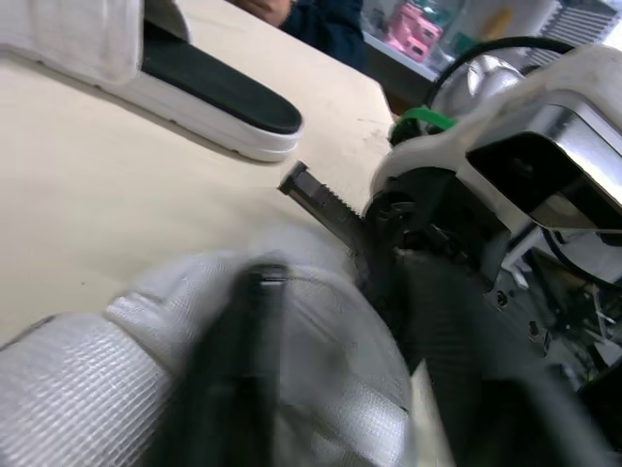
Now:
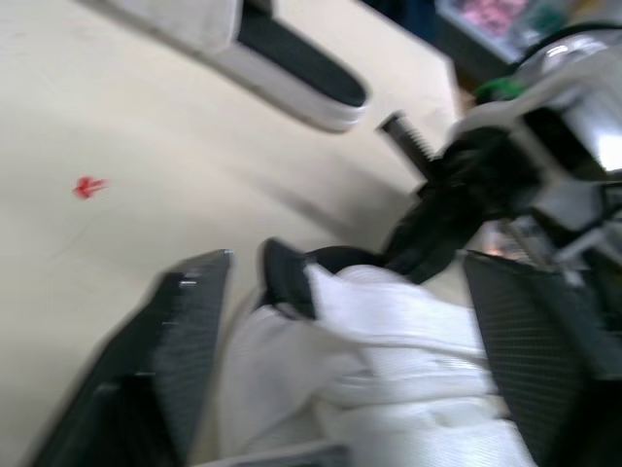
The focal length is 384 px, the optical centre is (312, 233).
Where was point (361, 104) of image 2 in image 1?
[295, 131]
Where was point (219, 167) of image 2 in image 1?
[125, 218]
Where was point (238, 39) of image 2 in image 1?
[143, 68]
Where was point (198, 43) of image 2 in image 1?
[97, 75]
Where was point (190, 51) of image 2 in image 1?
[88, 84]
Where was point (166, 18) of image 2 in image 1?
[54, 48]
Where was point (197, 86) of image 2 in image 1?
[99, 123]
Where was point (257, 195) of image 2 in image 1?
[176, 247]
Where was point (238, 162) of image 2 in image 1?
[151, 210]
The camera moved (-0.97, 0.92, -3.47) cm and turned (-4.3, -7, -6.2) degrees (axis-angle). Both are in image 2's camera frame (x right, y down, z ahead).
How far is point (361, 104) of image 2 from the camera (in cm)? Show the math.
Same point in image 1: (295, 131)
Lens distortion: small
Without the rotation = (295, 131) rotated by (4.3, 7, 6.2) degrees = (355, 100)
Shift in x = 355 - 361 = -6 px, too small to triangulate
Depth by eye: about 30.9 cm
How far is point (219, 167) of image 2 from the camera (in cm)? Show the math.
Same point in image 1: (125, 218)
Lens distortion: small
Without the rotation = (125, 218) rotated by (4.3, 7, 6.2) degrees = (183, 174)
Shift in x = 183 - 219 = -36 px
Pixels from centre = 183 - 312 = -129 px
Depth = (focal length * move right - pixels from centre * move ahead) / shift = (384 * (-0.97) - (-129) * (-3.47)) / (-36) = (-372.48 - 447.63) / (-36) = -820.11 / (-36) = 22.8 cm
